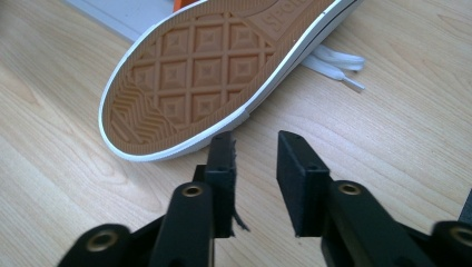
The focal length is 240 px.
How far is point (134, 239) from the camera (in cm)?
6.1
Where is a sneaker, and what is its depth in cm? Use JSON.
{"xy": [208, 61], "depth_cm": 16.0}
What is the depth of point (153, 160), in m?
0.17
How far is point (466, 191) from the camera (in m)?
0.18
